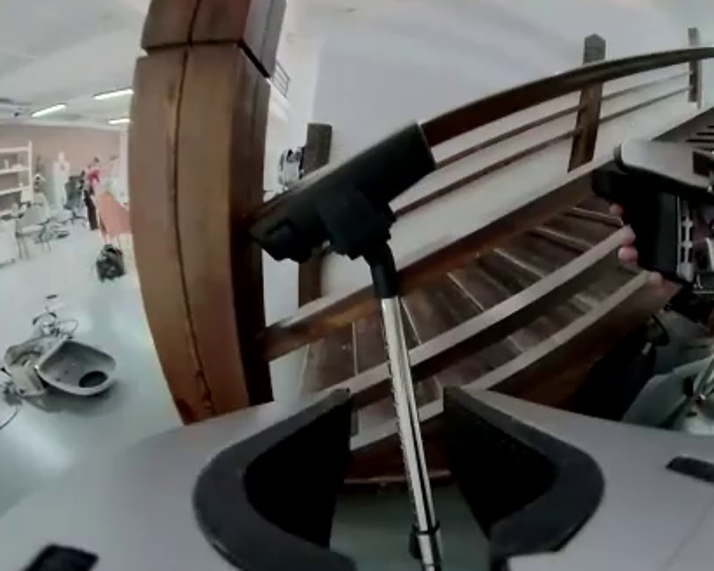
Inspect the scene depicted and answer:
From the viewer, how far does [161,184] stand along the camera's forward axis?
294 millimetres

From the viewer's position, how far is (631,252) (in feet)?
0.588

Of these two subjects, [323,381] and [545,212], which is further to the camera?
[323,381]

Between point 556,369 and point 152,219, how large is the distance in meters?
0.998

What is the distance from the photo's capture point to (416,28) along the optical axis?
4.408 feet

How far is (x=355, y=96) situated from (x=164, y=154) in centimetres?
171.1

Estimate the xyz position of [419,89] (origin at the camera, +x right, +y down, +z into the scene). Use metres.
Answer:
(0.398, -1.352, 1.512)

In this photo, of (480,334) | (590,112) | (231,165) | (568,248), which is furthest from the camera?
(590,112)

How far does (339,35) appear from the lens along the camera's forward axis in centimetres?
139.2

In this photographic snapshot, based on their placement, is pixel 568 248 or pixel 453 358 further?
pixel 568 248

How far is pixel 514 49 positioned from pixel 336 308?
2346 mm

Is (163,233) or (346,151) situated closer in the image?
(163,233)

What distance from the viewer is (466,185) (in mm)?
1693

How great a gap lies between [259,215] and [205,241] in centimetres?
8.4

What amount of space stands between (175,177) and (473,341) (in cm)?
55.4

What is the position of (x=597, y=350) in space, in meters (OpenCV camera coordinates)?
(0.758, 0.225, 0.633)

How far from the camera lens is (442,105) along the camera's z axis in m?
1.540

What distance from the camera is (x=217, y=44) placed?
0.233 m

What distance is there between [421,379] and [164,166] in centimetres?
55.3

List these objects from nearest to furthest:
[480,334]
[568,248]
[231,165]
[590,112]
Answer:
1. [231,165]
2. [480,334]
3. [568,248]
4. [590,112]

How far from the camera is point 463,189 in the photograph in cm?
170.6

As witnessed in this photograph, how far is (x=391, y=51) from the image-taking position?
142.3cm

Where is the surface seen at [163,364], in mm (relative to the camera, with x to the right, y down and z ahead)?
(-330, 135, 403)
